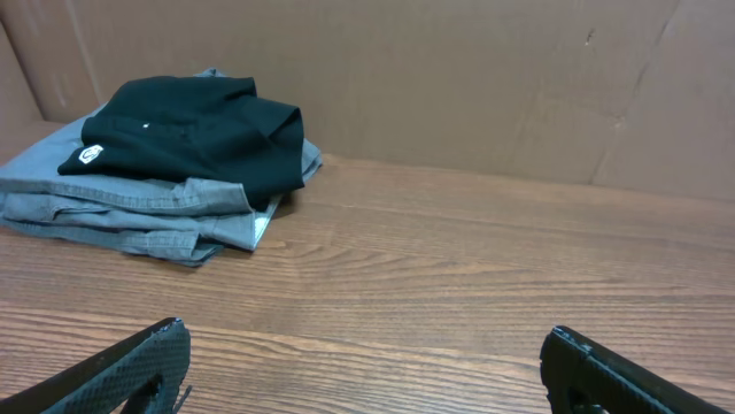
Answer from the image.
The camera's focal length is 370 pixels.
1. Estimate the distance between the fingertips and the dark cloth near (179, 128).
15.3 in
